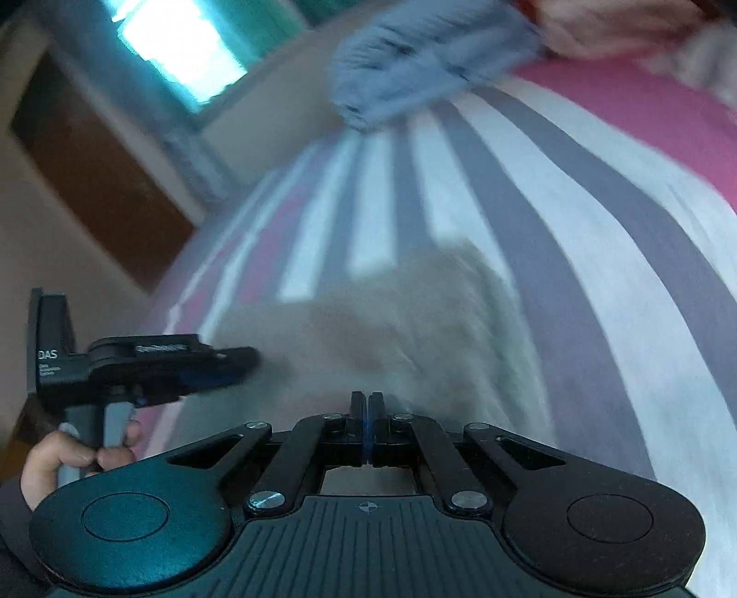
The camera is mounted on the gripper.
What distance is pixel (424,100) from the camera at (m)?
0.657 meters from the camera.
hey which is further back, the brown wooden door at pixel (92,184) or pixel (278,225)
The brown wooden door at pixel (92,184) sits farther back.
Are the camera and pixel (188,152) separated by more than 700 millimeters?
yes
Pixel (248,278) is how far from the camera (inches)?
20.1 inches or so.
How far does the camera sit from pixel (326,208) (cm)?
Pixel (326,208) sits about 52.0 centimeters away.
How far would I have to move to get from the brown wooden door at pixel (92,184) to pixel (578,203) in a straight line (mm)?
Around 2610 millimeters.
